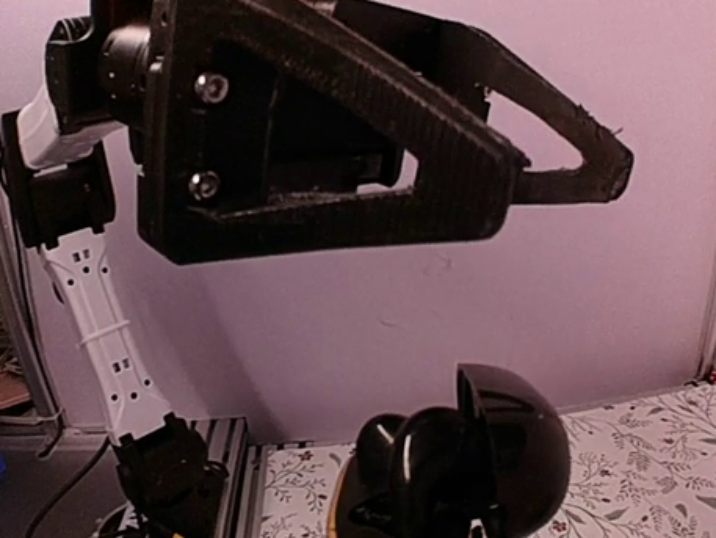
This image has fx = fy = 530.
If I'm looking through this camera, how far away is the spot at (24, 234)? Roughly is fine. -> about 16 in
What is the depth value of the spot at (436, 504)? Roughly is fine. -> about 3 in
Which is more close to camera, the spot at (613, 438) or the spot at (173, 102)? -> the spot at (173, 102)
